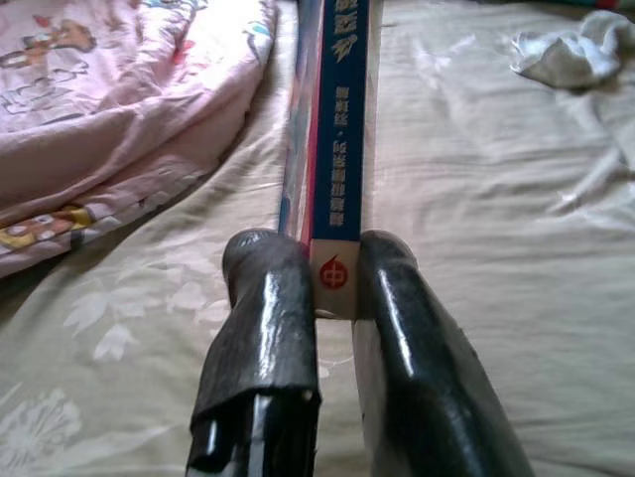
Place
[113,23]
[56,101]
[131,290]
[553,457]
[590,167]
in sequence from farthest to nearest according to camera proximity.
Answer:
[113,23], [56,101], [590,167], [131,290], [553,457]

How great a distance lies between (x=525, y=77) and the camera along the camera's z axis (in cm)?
55.2

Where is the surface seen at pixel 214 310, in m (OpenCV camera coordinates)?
(-0.076, 0.059, 0.304)

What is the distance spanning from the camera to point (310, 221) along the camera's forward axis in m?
0.086

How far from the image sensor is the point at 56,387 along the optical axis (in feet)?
0.879

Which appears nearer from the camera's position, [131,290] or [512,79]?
[131,290]

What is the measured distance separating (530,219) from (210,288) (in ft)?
0.941

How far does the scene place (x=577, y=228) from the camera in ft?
1.118

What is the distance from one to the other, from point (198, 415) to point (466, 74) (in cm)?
62.1

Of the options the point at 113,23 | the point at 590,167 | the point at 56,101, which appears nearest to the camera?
the point at 590,167

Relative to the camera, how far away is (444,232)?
0.351m

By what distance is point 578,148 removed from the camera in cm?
42.7

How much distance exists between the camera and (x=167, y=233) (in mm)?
375

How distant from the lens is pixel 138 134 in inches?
15.48

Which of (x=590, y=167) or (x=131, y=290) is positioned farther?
(x=590, y=167)

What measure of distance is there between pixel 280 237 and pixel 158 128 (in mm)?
366

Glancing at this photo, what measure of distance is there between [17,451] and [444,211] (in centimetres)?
36.3

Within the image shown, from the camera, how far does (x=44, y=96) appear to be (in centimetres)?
56.9

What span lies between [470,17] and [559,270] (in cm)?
58.3

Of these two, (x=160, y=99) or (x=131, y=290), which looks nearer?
(x=131, y=290)

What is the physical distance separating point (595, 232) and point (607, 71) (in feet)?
1.045

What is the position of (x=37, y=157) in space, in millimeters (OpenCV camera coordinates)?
(-249, -68, 355)

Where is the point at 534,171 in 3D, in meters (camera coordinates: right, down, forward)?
(0.228, -0.063, 0.405)
